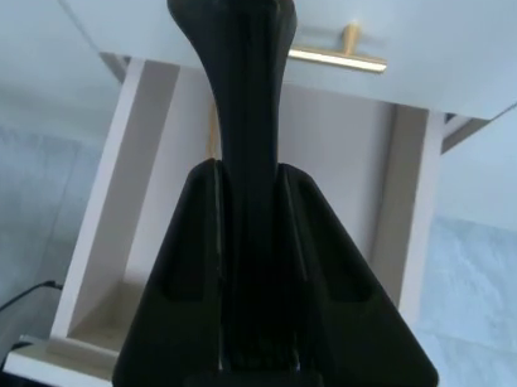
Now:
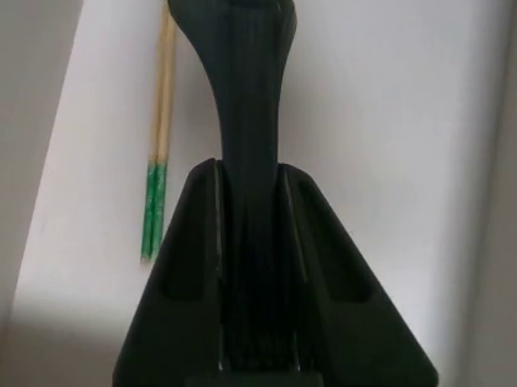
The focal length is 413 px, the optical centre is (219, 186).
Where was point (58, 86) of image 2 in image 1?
[155, 156]
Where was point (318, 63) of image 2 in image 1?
[293, 149]
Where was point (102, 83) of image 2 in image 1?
[178, 155]
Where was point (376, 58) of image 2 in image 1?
[323, 148]
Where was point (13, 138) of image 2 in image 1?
[138, 183]
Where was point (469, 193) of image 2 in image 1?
[369, 220]
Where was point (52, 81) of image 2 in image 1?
[153, 154]
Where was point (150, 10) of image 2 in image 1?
[205, 117]
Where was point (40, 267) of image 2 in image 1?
[141, 252]
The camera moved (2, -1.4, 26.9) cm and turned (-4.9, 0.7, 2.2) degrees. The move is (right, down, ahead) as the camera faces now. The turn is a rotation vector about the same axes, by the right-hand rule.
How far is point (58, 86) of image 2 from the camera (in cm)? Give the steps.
Match in image 1: (155, 156)
Lens distortion: small
Without the rotation = (155, 156) rotated by (4.9, -0.7, -2.2) degrees = (147, 123)
Shift in x = 147 - 58 = 89 px
Pixels from centre = 147 - 219 = -72 px
Depth = (focal length · move right - pixels from centre · move ahead) / shift = (413 · 2 - (-72) · 26.9) / 89 = (826 - (-1936.8)) / 89 = 2762.8 / 89 = 31.0 cm
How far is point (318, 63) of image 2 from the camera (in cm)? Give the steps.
Match in image 1: (293, 149)
Lens distortion: small
Without the rotation = (293, 149) rotated by (4.9, -0.7, -2.2) degrees = (286, 110)
Shift in y = 110 - 63 = 47 px
Pixels from centre = 110 - 186 = -76 px
Depth = (focal length · move down - pixels from centre · move ahead) / shift = (413 · (-1.4) - (-76) · 26.9) / 47 = (-578.2 - (-2044.4)) / 47 = 1466.2 / 47 = 31.2 cm
